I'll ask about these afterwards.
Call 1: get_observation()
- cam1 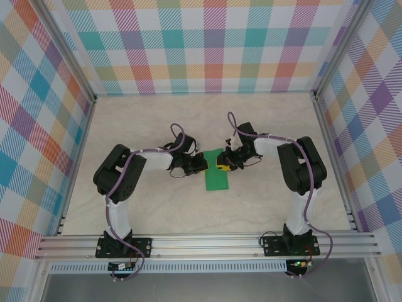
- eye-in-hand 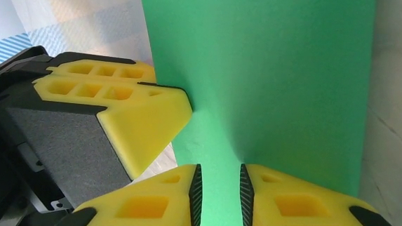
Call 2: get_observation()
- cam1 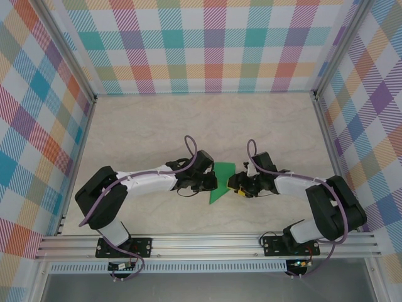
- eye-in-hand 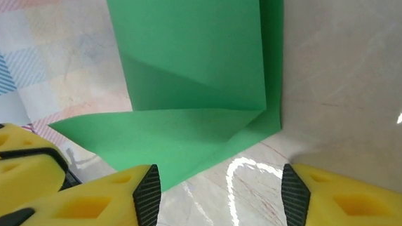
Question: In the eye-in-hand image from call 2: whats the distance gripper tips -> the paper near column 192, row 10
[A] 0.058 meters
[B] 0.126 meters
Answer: [A] 0.058 meters

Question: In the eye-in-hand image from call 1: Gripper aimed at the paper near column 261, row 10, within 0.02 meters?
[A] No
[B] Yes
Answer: [A] No

